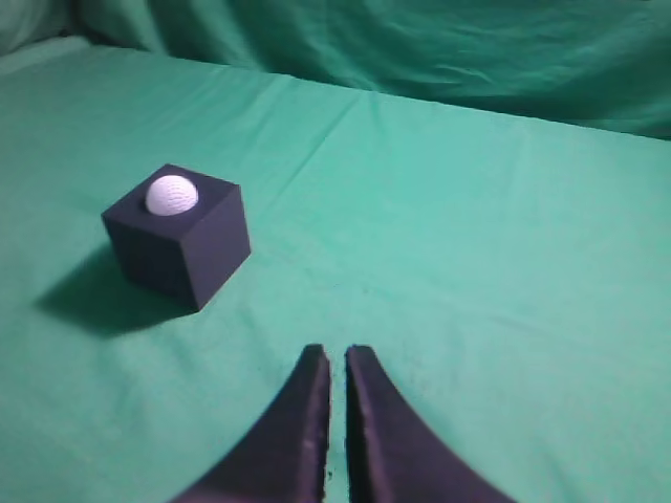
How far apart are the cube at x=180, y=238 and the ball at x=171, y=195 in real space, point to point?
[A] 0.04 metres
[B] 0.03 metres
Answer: [A] 0.04 metres
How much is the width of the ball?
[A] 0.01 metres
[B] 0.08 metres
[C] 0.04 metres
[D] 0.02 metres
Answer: [C] 0.04 metres
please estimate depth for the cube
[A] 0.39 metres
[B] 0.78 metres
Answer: [A] 0.39 metres
